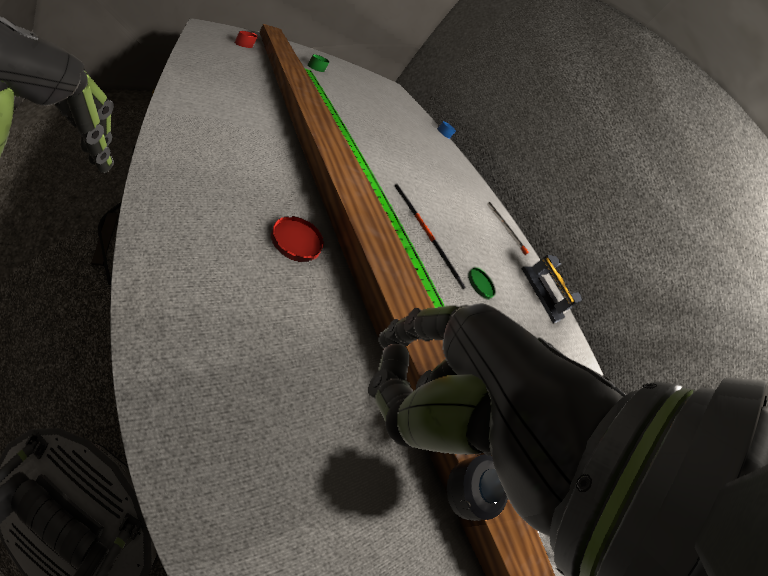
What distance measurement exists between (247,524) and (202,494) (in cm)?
6.7

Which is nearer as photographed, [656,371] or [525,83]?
[656,371]

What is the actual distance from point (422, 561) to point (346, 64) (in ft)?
7.644

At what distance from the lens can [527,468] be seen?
0.202 ft

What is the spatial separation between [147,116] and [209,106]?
197 millimetres

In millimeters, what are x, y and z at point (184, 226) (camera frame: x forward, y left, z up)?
(465, 353, 109)

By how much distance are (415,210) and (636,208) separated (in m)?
1.280

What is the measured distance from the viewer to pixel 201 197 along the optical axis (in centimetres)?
51.8

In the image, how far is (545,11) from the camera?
133.9 cm

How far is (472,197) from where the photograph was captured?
1.319m

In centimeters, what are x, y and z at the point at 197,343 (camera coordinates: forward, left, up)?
(38.3, 26.5, -7.9)

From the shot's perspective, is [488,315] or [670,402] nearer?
[670,402]

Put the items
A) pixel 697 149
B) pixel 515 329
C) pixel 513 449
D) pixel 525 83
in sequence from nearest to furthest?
pixel 513 449
pixel 515 329
pixel 697 149
pixel 525 83

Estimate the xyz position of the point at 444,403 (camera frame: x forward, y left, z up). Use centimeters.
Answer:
(9.5, -2.0, -3.8)

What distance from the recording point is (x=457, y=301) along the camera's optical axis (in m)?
0.788

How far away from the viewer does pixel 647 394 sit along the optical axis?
51 millimetres

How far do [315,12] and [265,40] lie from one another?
914 millimetres

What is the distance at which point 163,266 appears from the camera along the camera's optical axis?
0.407 metres

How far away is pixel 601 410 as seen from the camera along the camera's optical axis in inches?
2.38

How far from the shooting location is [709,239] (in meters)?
0.909

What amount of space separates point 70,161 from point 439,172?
1.983m

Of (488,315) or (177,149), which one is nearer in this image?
(488,315)

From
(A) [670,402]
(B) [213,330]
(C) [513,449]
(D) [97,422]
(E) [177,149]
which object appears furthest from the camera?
(D) [97,422]
